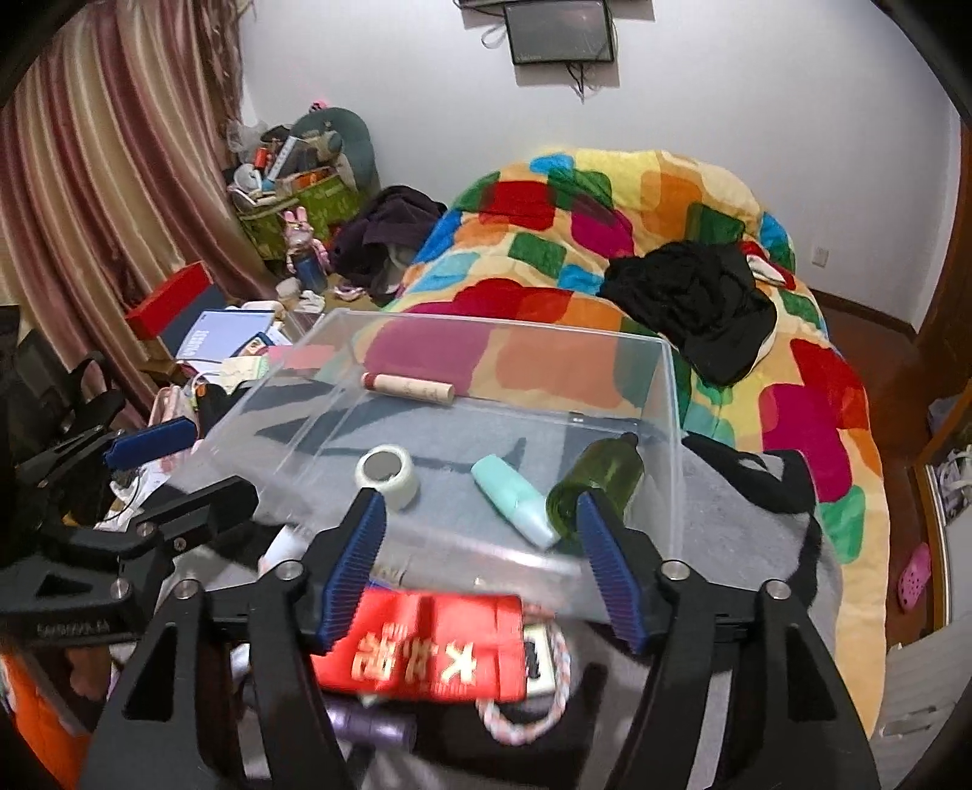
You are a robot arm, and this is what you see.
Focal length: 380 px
the beige tube seen at (410,388) is the destination; in depth from the camera, the red packet goes farther
Pushing the mint tube seen at (514,499) to the red packet moves it, in depth from the camera, closer
the red packet is the destination; in depth from the camera, the white tape roll goes closer
The vertical direction in the picture that takes the beige tube seen at (410,388) to the red packet is down.
The vertical direction in the picture that takes the red packet to the mint tube seen at (514,499) is up.
Along the image's vertical axis, the white tape roll is displaced from the red packet in this direction: up.
